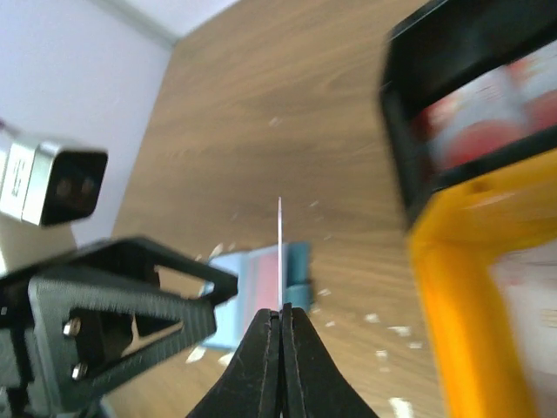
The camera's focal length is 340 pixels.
- the spot at pixel column 118, row 141 depth value (mm): 767
- 3D dist the spot at pixel column 181, row 259 to the spot at pixel column 483, row 139 (mm): 210
- closer: the spot at pixel column 111, row 124 or the spot at pixel column 538, row 153: spot at pixel column 538, row 153
